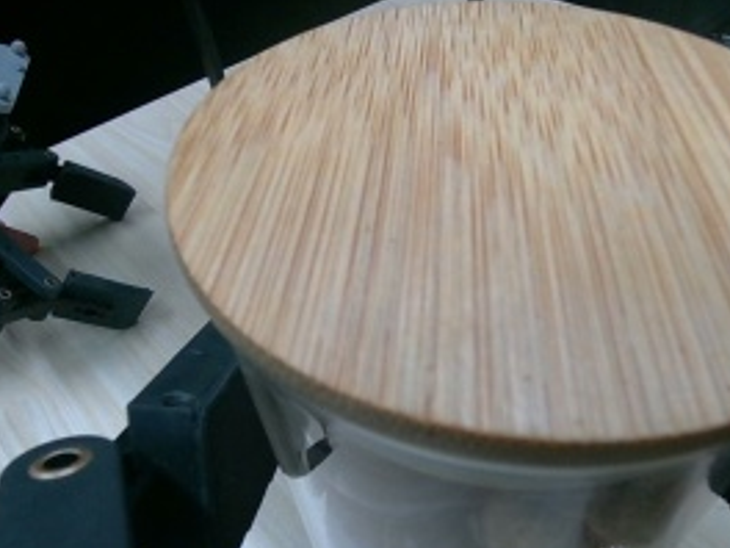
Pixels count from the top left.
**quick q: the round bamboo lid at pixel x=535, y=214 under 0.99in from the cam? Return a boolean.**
False

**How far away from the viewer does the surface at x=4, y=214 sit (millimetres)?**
398mm.

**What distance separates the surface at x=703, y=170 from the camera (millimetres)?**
64mm or so.

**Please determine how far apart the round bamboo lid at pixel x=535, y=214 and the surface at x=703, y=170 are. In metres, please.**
~0.022m

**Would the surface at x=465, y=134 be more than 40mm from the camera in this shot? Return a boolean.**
True

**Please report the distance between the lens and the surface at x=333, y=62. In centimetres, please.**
It's about 8.4cm away.

